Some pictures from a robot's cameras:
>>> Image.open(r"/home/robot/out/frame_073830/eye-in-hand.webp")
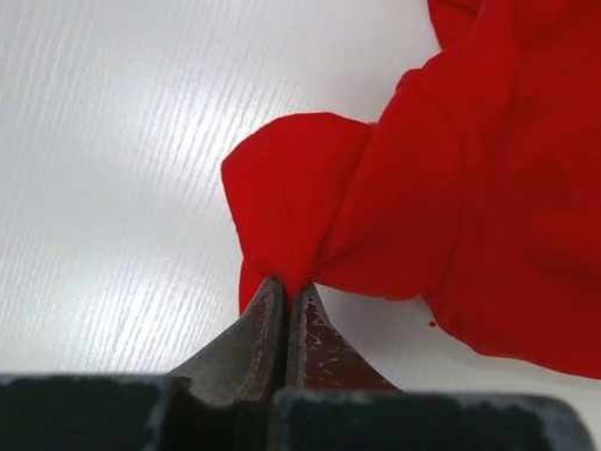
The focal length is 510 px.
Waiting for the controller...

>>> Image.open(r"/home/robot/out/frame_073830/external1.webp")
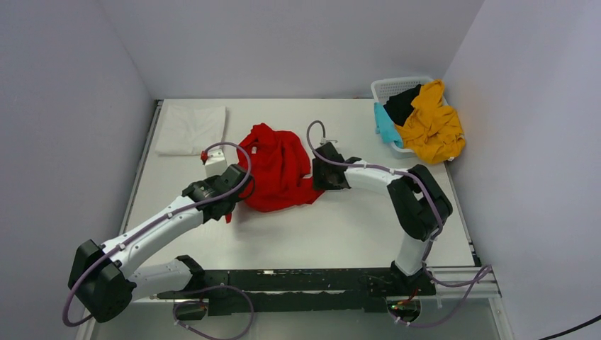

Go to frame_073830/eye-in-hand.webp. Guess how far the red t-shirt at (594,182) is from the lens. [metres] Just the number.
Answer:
0.229
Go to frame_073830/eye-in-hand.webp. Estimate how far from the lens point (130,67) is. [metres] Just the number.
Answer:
0.257
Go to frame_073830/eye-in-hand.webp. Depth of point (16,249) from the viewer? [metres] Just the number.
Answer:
0.264
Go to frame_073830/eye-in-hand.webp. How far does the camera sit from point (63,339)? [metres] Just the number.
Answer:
0.266
